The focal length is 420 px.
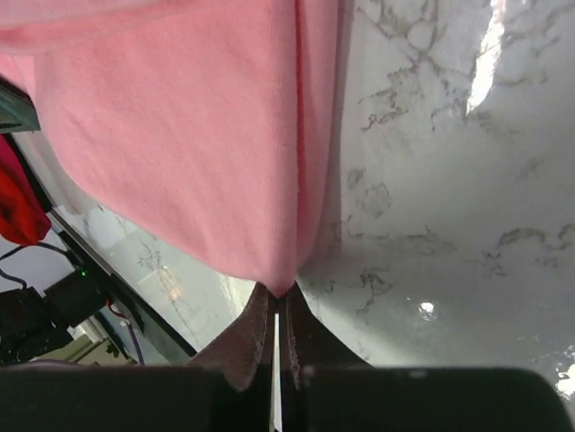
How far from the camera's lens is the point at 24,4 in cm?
13.1

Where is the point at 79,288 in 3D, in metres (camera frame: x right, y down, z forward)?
(-0.263, 0.091, 0.524)

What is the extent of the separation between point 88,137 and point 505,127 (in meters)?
0.172

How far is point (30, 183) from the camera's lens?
0.512 metres

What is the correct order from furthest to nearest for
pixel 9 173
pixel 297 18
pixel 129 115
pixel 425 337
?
pixel 9 173 > pixel 129 115 > pixel 425 337 > pixel 297 18

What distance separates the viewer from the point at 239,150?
11.3 centimetres

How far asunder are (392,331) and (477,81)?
81 mm

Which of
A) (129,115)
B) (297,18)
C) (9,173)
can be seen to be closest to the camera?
(297,18)

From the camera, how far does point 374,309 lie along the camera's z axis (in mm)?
126

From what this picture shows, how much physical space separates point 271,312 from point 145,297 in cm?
34.2

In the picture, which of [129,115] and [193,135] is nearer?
[193,135]

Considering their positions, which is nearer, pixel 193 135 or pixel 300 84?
pixel 300 84

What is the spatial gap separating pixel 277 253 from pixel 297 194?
21mm

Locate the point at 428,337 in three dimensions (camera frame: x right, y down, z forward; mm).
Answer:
(39, 33, 114)

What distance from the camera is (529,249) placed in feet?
0.252

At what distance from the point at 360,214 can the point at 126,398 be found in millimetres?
82

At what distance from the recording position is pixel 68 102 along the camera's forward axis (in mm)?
186

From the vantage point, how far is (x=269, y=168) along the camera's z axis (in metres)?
0.105

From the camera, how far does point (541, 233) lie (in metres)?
0.073

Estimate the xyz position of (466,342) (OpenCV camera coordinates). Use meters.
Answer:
(0.045, 0.031, 0.104)

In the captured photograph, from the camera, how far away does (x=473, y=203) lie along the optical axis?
8.0cm

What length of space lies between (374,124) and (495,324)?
52 mm
